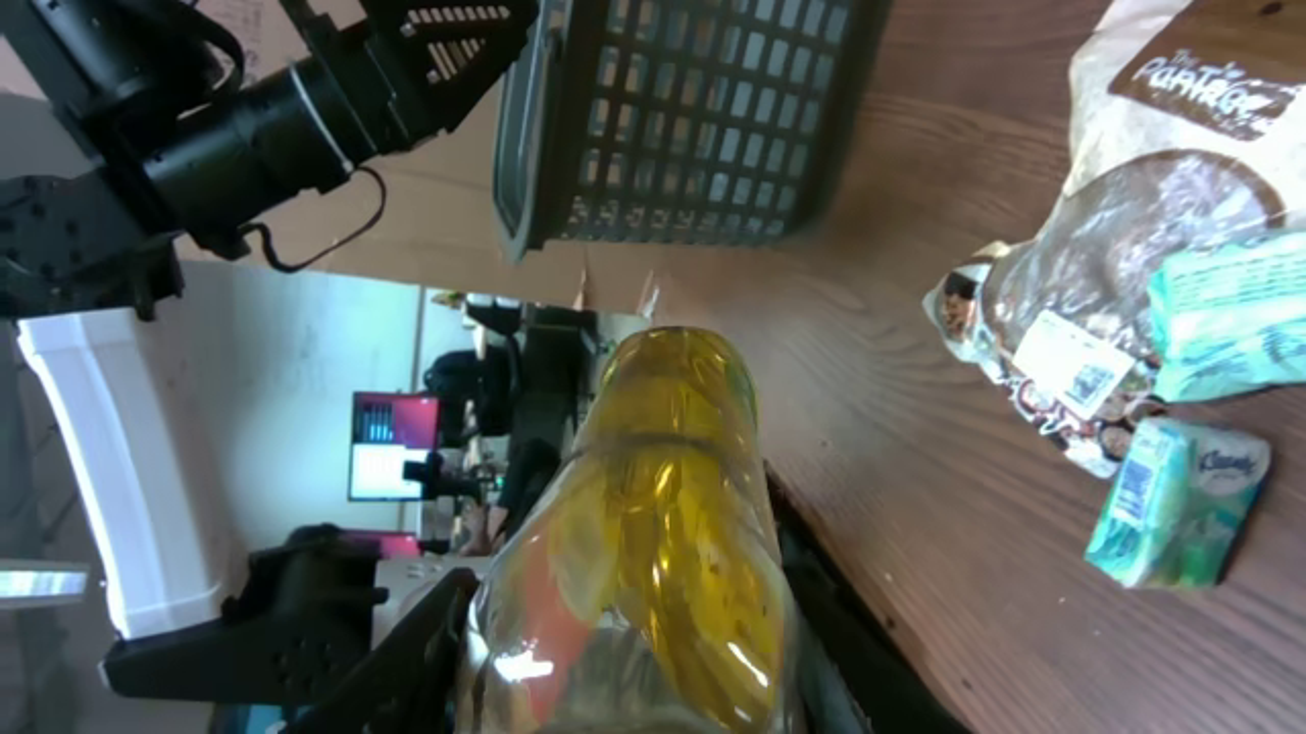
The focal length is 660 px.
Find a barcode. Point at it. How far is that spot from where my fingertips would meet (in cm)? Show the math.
Where the fingertips would meet: pixel (645, 606), depth ≈ 9.5 cm
Barcode: pixel (1135, 476), depth ≈ 28.8 cm
Ahead = object depth - fingertip depth = 28.8 - 9.5 = 19.3 cm
Right of the fingertips ≈ 21.5 cm
Down from the fingertips ≈ 1.4 cm
Total distance = sqrt(ahead^2 + right^2 + down^2) = sqrt(19.3^2 + 21.5^2 + 1.4^2) = 28.9 cm
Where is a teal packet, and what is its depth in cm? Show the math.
Pixel: (1190, 478)
Opposite edges: (1146, 585), (1210, 429)
Size in pixels = sqrt((1210 - 1146)^2 + (585 - 429)^2) = 169 px
Actual size ≈ 7.4 cm
Depth = focal length * actual size / size in pixels = 660 * 7.4 / 169 = 28.9 cm
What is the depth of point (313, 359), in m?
4.105
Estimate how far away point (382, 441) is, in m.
3.228
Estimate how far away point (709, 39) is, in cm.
49.5
